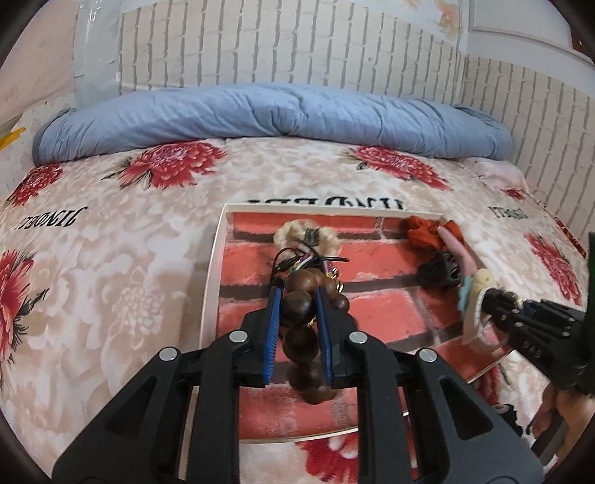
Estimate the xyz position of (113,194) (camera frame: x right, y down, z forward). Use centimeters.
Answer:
(-34.2, -8.0, 32.2)

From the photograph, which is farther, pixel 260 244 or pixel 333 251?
pixel 260 244

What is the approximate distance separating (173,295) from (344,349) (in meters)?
0.183

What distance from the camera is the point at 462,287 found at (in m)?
0.194

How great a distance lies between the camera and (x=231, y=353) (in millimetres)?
65

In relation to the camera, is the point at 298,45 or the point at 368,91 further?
the point at 368,91

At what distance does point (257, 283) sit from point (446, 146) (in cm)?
82.1

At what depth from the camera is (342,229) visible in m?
0.303

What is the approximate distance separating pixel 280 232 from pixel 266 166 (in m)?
0.244

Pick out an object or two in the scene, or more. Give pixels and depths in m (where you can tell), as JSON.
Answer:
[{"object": "floral blanket", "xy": [112, 279], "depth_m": 0.188}, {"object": "brown wooden bead bracelet", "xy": [299, 337]}, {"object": "rolled blue duvet", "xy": [279, 115], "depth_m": 0.563}, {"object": "shallow white box", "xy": [214, 268], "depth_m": 0.195}]

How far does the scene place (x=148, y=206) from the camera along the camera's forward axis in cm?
30.0

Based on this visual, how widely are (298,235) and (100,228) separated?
29.5 cm

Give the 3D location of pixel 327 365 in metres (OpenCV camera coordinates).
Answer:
(0.010, 0.041, 0.065)

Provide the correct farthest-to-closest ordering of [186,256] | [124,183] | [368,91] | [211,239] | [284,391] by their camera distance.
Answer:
[368,91]
[124,183]
[211,239]
[186,256]
[284,391]

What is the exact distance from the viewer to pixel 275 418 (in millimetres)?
123

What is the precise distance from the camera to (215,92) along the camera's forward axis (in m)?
0.540

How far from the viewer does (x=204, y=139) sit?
0.557m

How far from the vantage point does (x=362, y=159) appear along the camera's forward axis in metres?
0.549
